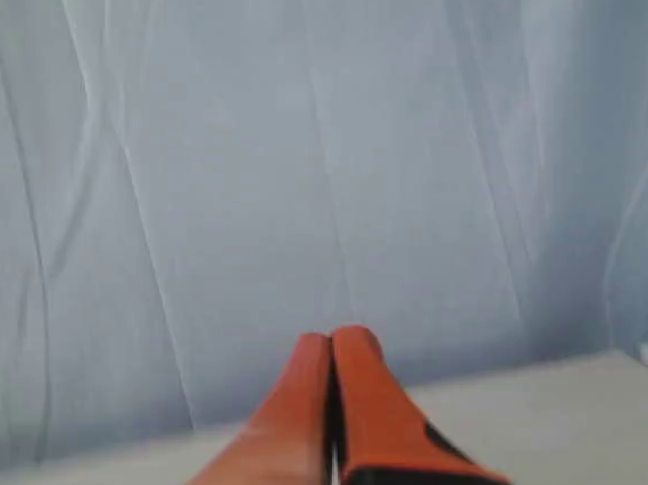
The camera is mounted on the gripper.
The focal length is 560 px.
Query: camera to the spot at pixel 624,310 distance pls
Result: 0.727 meters.
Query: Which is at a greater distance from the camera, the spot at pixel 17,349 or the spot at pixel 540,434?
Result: The spot at pixel 17,349 sits farther back.
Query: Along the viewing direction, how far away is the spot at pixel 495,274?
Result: It's 0.704 meters away.
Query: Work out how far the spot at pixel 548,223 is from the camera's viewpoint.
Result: About 0.695 meters.
